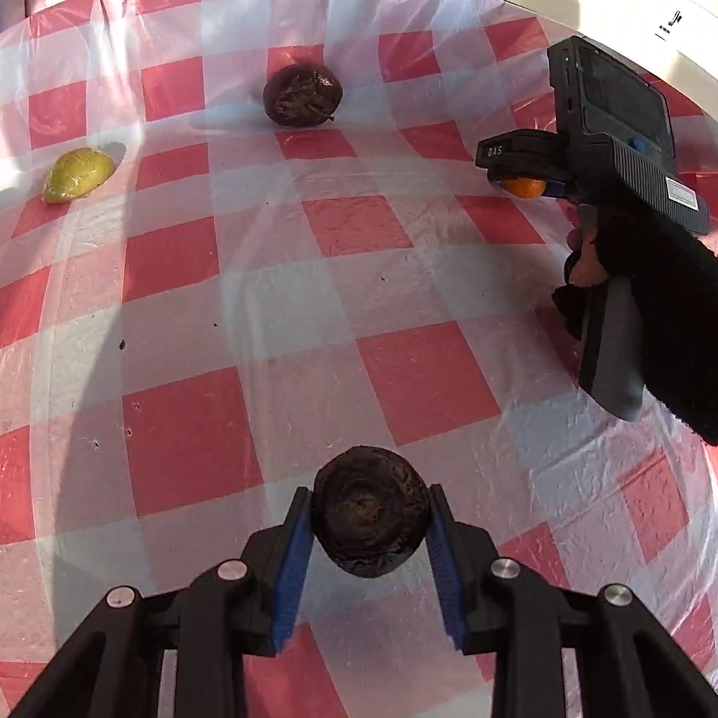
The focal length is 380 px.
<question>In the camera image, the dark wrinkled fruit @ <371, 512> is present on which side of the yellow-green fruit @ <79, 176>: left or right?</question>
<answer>right</answer>
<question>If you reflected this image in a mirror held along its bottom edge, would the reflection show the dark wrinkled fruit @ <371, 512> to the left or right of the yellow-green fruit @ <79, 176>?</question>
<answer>right</answer>
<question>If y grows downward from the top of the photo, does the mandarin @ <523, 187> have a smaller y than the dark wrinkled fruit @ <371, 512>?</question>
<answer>yes</answer>
